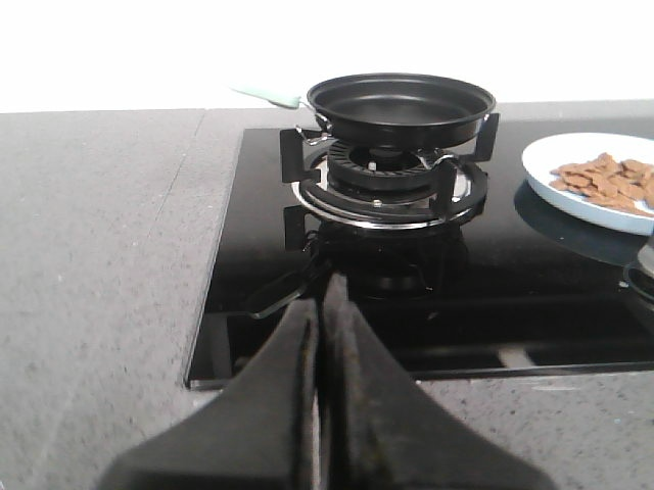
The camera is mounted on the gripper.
The picture puts pixel x=519, y=215 at a depth of 17.0 inches.
Between pixel x=620, y=425 and pixel x=226, y=398, the distance is 9.9 inches.
The z-distance from the camera to pixel x=226, y=398 is 3.0 inches.
From the viewpoint of this photo, pixel x=0, y=239 is 16.2 inches away.
Taking depth into account, pixel x=444, y=159 and pixel x=548, y=470 are 8.5 inches apart.
The distance separating pixel x=519, y=215 and pixel x=328, y=462 is roughly 15.1 inches.
